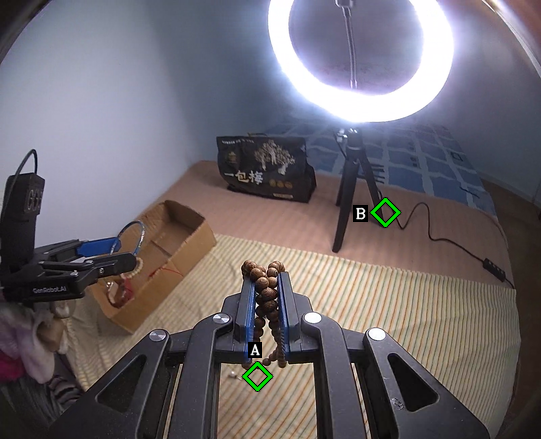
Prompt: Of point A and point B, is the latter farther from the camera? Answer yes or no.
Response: Yes.

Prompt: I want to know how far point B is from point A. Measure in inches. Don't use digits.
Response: Fifteen inches.

